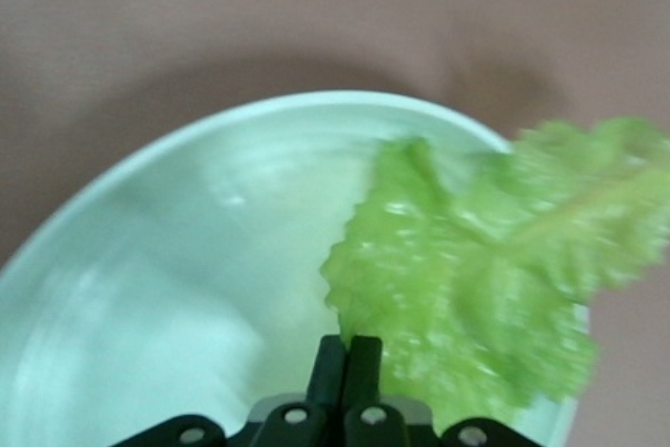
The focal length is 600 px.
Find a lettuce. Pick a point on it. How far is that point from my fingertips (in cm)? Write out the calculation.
Where the fingertips would meet: at (349, 394), depth ≈ 16.4 cm
Lettuce: at (476, 281), depth ≈ 16.2 cm
Forward = object depth - fingertip depth = 16.2 - 16.4 = -0.2 cm
Right of the fingertips ≈ 3.5 cm
Down from the fingertips ≈ -3.2 cm
Total distance = √(forward² + right² + down²) = √((-0.2)² + 3.5² + (-3.2)²) = 4.7 cm
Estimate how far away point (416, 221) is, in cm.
16.5
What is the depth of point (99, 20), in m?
0.144
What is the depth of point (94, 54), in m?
0.145
